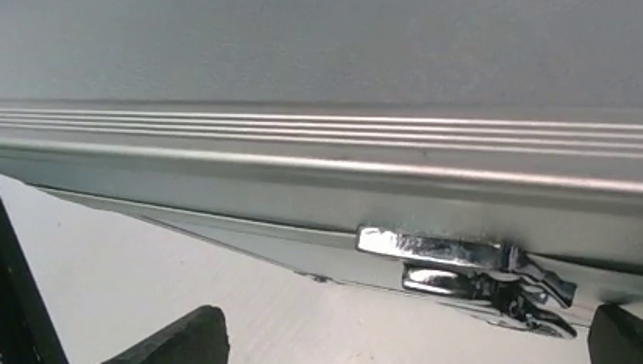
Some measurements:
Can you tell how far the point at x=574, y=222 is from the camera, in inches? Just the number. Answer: 3.2
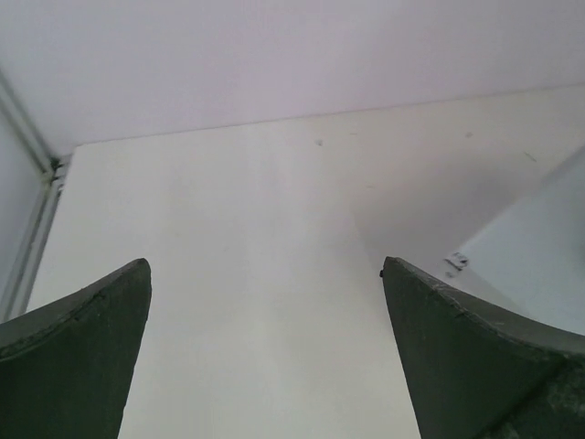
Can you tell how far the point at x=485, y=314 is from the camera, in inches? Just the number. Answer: 3.7
